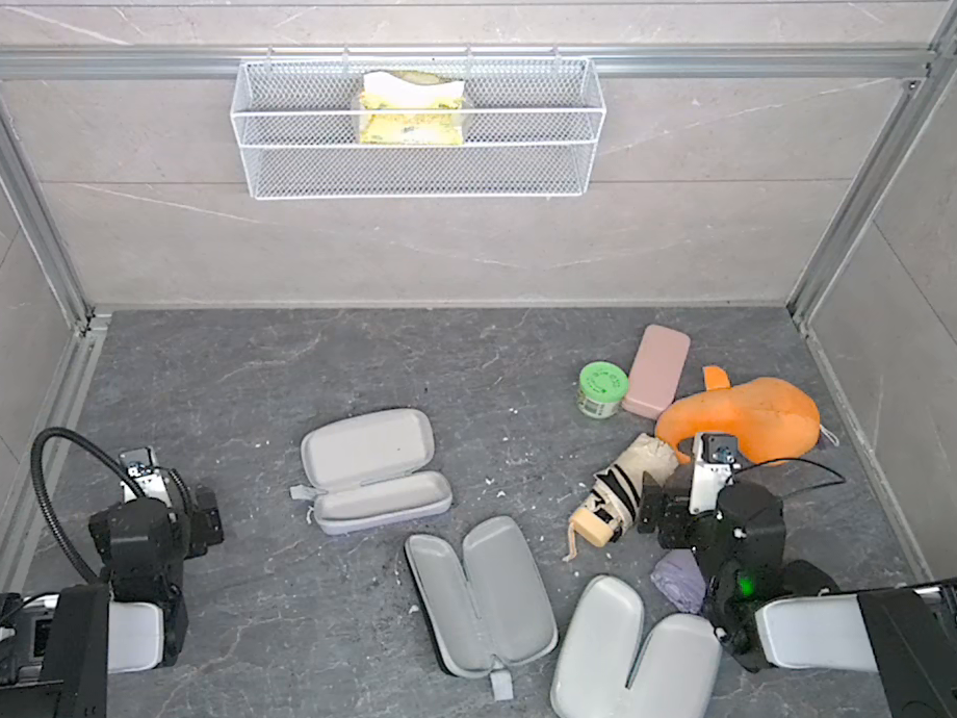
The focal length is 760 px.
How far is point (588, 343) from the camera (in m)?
1.19
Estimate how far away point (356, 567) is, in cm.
95.0
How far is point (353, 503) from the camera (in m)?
0.99
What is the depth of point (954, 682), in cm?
46.5
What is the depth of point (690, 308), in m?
1.24
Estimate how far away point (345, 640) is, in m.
0.89
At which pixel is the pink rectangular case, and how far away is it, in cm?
(661, 362), 112.8 cm
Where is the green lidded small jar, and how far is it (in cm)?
(602, 385), 107.2 cm
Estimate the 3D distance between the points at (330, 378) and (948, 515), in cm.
84.0
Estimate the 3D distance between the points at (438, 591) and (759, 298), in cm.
75.5
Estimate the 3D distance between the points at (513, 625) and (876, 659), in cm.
44.3
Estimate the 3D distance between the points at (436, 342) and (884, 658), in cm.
77.5
